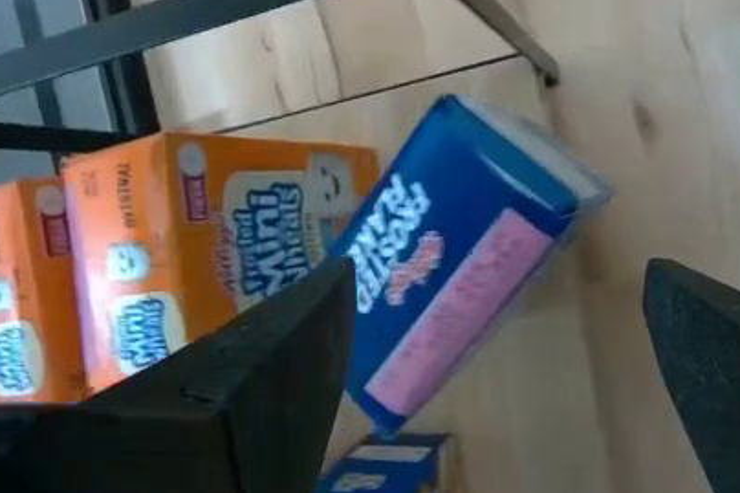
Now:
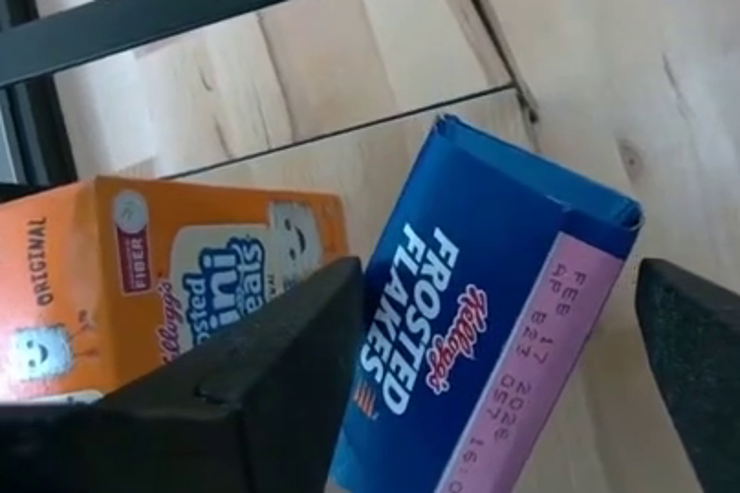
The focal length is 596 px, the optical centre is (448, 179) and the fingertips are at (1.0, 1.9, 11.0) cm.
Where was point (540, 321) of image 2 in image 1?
[478, 270]
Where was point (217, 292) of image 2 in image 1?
[261, 225]
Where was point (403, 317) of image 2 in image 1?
[378, 244]
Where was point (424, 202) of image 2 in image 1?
[412, 164]
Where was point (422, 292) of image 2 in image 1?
[395, 228]
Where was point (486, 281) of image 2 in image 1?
[446, 230]
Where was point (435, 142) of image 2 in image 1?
[431, 118]
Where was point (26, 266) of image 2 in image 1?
[117, 198]
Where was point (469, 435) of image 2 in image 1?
[409, 339]
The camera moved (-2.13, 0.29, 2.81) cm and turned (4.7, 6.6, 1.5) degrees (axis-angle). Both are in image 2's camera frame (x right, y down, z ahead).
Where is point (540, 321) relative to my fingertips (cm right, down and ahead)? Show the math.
Match in image 1: (478, 270)
Lens distortion: small
Without the rotation = (478, 270) rotated by (-4.7, -6.6, -1.5) degrees = (412, 321)
Shift in x = 412 − 540 = -128 px
Pixels from centre = 412 − 448 = -36 px
Depth = (focal length × move right − pixels from centre × move ahead) / shift = (596 × (-2.13) − (-36) × 2.81) / (-128) = (-1269.48 − (-101.16)) / (-128) = -1168.32 / (-128) = 9.1 cm
Right of the camera = (x − centre x) × depth / focal length = (540 − 448) × 9.1 / 596 = 1.4 cm
Down from the camera = (y − centre y) × depth / focal length = (321 − 179) × 9.1 / 596 = 2.2 cm
Offset = (right, down, depth) − fingertips = (1.4, 2.2, 9.1) − (1.0, 1.9, 11.0) = (0.4, 0.3, -1.9) cm
Between the fingers? yes
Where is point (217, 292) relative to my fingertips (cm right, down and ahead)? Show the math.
Match in image 1: (261, 225)
Lens distortion: small
Without the rotation = (261, 225) rotated by (-4.7, -6.6, -1.5) degrees = (182, 284)
Shift in x = 182 − 217 = -35 px
Pixels from centre = 182 − 448 = -266 px
Depth = (focal length × move right − pixels from centre × move ahead) / shift = (596 × (-2.13) − (-266) × 2.81) / (-35) = (-1269.48 − (-747.46)) / (-35) = -522.02 / (-35) = 14.9 cm
Right of the camera = (x − centre x) × depth / focal length = (217 − 448) × 14.9 / 596 = -5.8 cm
Down from the camera = (y − centre y) × depth / focal length = (292 − 179) × 14.9 / 596 = 2.8 cm
Offset = (right, down, depth) − fingertips = (-5.8, 2.8, 14.9) − (1.0, 1.9, 11.0) = (-6.8, 0.9, 3.9) cm
Between the fingers? no
